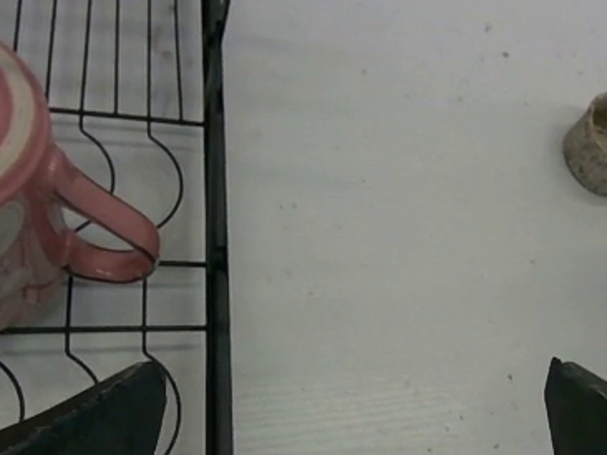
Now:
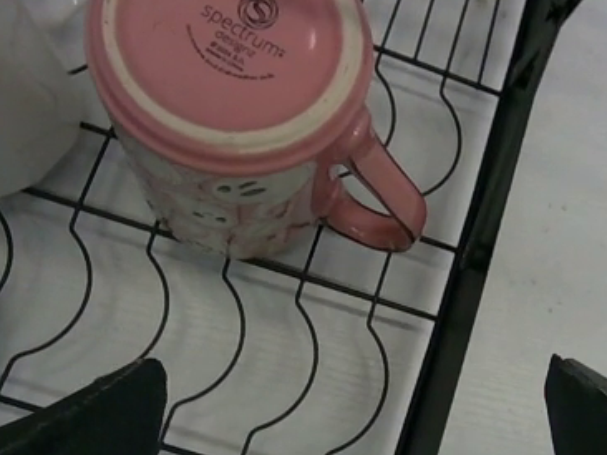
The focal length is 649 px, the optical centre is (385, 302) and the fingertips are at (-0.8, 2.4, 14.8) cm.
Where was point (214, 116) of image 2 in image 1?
out of view
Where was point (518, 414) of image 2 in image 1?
[312, 391]
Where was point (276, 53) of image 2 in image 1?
out of view
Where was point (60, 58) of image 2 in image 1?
out of view
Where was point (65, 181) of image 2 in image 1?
out of view
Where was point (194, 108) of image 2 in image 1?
out of view
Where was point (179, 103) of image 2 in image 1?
out of view
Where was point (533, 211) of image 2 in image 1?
[268, 215]
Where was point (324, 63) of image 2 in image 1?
out of view
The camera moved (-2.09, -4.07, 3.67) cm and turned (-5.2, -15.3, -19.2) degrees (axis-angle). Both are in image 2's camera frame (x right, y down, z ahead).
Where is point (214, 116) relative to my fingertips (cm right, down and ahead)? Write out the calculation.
Match in image 1: out of view, so can't triangulate
Estimated depth ~ 18.0 cm
Right of the camera = (x - centre x) * depth / focal length = (214 - 385) * 18.0 / 649 = -4.7 cm
Down from the camera = (y - centre y) * depth / focal length = (116 - 302) * 18.0 / 649 = -5.2 cm
From the fingertips = (right, down, depth) - fingertips = (-4.7, -5.2, 18.0) - (-0.8, 2.4, 14.8) = (-3.9, -7.6, 3.2) cm
Would closing now pinch that exact spot? no
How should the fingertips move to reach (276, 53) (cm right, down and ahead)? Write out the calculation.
Match in image 1: out of view, so can't triangulate
Estimated depth ~ 18.7 cm
Right of the camera = (x - centre x) * depth / focal length = (276 - 385) * 18.7 / 649 = -3.1 cm
Down from the camera = (y - centre y) * depth / focal length = (53 - 302) * 18.7 / 649 = -7.2 cm
From the fingertips = (right, down, depth) - fingertips = (-3.1, -7.2, 18.7) - (-0.8, 2.4, 14.8) = (-2.3, -9.6, 3.9) cm
Would closing now pinch that exact spot? no
